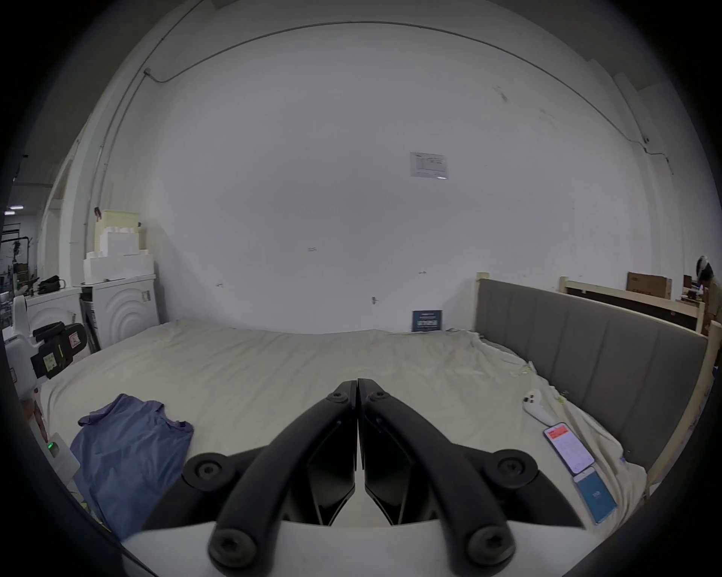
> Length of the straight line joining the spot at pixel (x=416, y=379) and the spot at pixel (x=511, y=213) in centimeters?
~120.6 cm
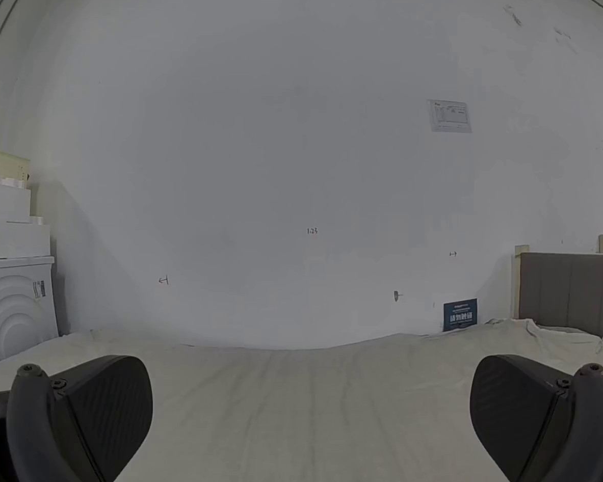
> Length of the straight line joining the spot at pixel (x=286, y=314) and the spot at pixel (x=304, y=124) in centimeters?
~79.4 cm
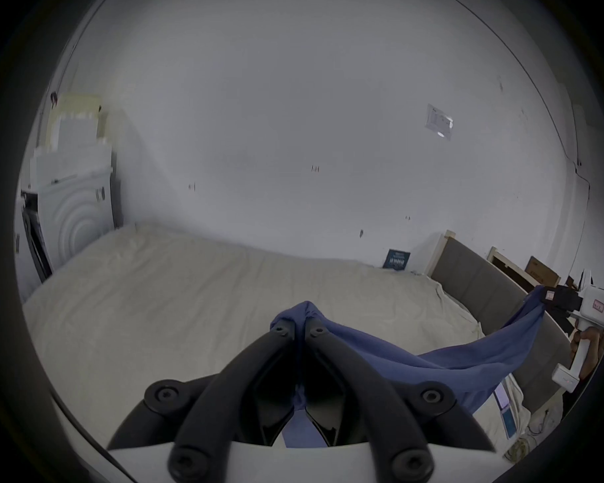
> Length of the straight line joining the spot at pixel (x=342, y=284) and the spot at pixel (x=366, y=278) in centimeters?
~17.0 cm
